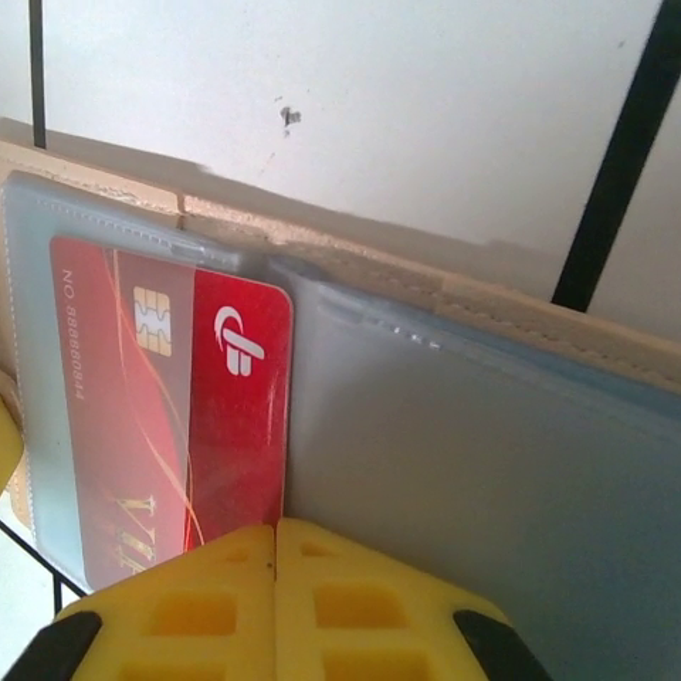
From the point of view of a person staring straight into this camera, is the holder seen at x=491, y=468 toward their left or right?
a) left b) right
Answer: a) left
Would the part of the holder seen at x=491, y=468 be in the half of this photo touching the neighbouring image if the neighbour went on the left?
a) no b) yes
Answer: a) no
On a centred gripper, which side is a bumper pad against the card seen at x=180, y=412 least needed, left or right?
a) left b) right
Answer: b) right
